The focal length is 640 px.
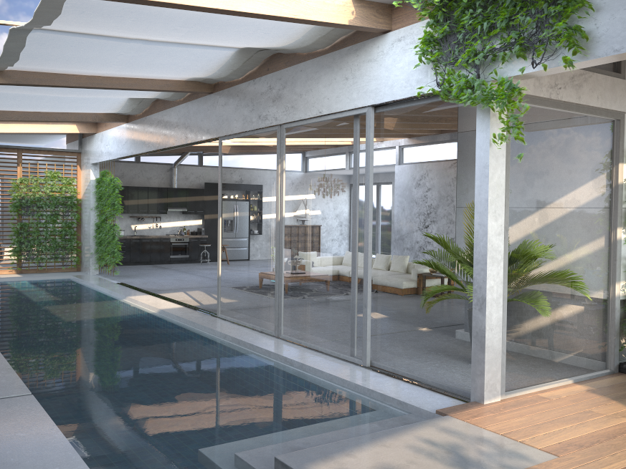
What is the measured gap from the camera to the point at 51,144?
16063 mm

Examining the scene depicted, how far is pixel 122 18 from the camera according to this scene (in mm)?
5816

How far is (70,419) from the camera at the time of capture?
511 centimetres

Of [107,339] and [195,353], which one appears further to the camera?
[107,339]

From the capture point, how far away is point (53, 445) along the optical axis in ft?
14.3

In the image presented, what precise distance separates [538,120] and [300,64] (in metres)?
3.14

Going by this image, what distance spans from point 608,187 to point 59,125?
12486 mm

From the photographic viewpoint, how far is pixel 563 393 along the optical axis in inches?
224

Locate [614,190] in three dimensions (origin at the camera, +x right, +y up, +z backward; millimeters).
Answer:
(3048, 443, -6377)

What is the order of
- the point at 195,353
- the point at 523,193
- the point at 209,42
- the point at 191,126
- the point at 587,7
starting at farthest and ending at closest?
the point at 191,126 > the point at 195,353 > the point at 209,42 > the point at 523,193 > the point at 587,7

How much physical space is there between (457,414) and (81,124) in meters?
12.7

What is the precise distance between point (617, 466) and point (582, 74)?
3585 millimetres

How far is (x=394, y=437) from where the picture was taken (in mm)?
4551

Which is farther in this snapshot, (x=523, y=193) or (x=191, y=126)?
(x=191, y=126)

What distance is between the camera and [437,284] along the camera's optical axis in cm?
591

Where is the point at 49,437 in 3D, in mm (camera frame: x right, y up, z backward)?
(-1845, -1424, -4498)

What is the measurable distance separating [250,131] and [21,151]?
30.9ft

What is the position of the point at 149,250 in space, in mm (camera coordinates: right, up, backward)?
(-4782, -481, -18704)

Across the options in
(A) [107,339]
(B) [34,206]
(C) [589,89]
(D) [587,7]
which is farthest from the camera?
(B) [34,206]

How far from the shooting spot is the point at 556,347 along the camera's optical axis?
595 cm

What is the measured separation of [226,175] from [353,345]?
372 centimetres

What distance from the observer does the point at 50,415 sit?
5.21 m

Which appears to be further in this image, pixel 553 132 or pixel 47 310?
pixel 47 310
